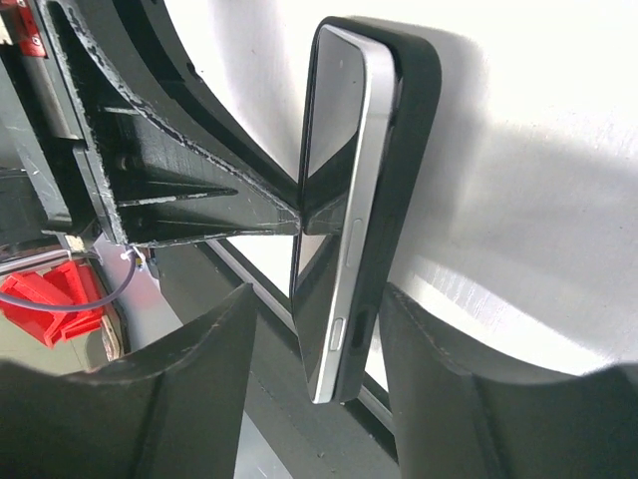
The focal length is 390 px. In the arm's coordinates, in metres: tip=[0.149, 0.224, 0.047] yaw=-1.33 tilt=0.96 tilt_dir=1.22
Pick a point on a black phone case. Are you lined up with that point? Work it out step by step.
Black phone case: at (417, 65)
Where the gripper would land if it went straight down: (317, 290)
Offset right in the image ~ 0.034 m
Offset up in the image ~ 0.078 m
Image right, in the arm's axes = (cos(yaw), sin(yaw)) = (cos(-1.33), sin(-1.33)) = (0.238, -0.971)
Image up, in the arm's axes = (-sin(yaw), cos(yaw)) = (0.971, 0.238)
Move = offset right * image right + offset up * image up = 0.034 * (0.238, -0.971) + 0.078 * (0.971, 0.238) = (0.084, -0.014) m
New position = tip + move = (0.149, 0.224) + (0.084, -0.014) = (0.233, 0.210) m
Distance to move = sqrt(0.084**2 + (-0.014)**2) = 0.085 m
Lined up (within 0.02 m)? 0.085 >= 0.02, so no
